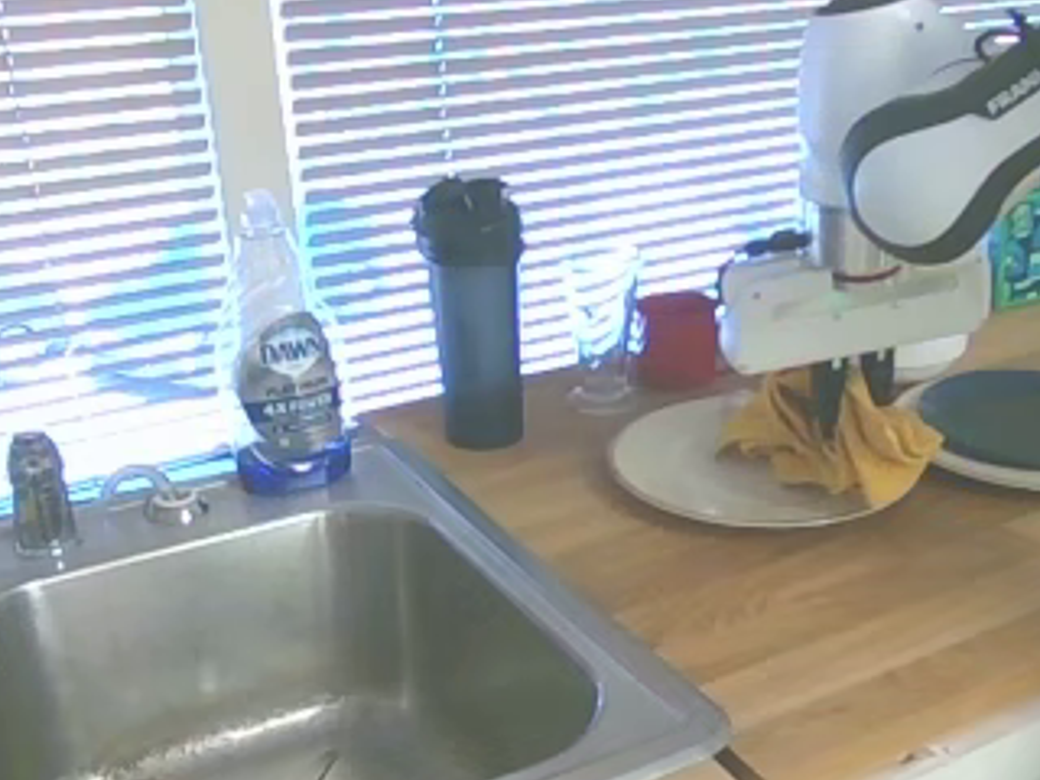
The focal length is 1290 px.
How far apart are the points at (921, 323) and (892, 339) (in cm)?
2.4
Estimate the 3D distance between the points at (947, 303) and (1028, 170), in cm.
24.2
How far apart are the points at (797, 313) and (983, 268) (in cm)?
13.8
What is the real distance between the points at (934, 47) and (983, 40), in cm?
3.0
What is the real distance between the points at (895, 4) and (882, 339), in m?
0.245
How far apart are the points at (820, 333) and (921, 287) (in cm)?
8.0
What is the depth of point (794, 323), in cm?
92.7
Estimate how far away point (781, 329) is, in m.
0.927
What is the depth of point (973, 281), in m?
0.935
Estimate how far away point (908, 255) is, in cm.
76.6
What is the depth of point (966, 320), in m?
0.954
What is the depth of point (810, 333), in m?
0.934
